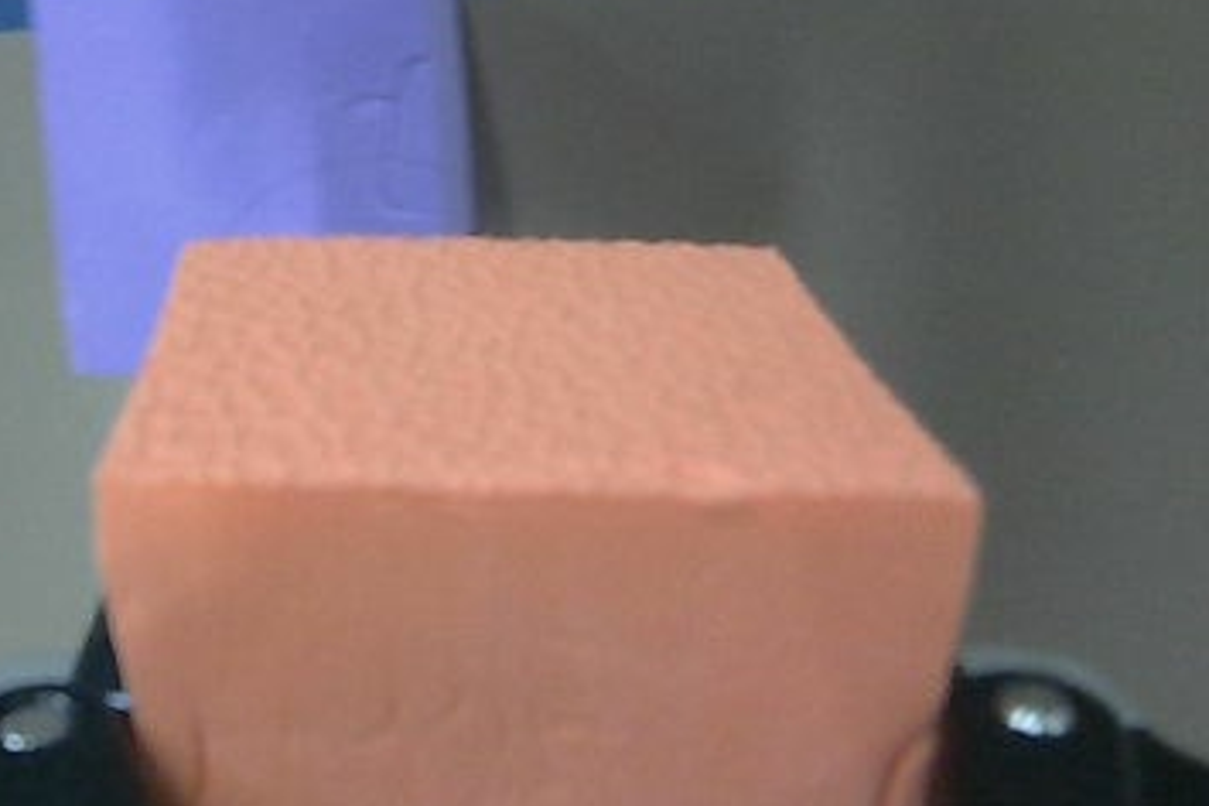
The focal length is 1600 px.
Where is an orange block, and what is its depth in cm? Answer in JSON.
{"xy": [534, 561], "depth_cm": 10.7}
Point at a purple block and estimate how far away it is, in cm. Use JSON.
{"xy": [261, 93], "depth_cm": 22.4}
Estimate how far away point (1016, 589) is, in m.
0.285
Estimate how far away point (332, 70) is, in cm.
22.3
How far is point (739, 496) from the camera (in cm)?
10.6
